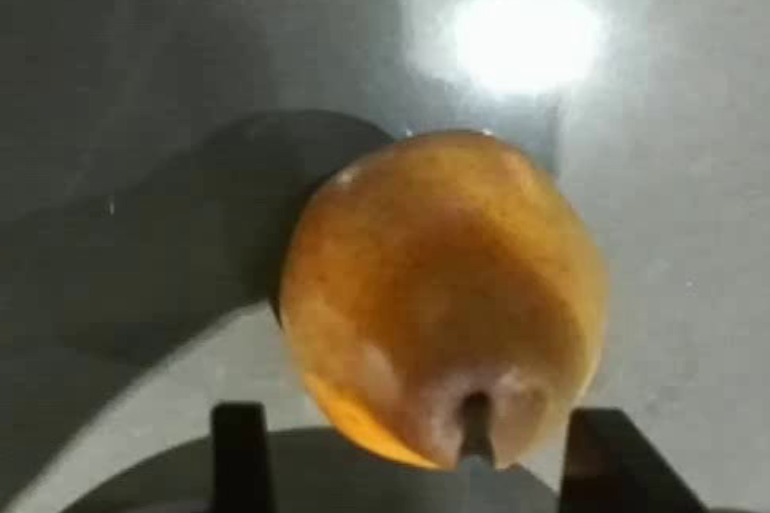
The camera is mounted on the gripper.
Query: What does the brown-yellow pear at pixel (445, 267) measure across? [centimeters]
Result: Around 5.9 centimeters, I'd say.
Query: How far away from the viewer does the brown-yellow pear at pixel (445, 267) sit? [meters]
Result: The depth is 0.195 meters.
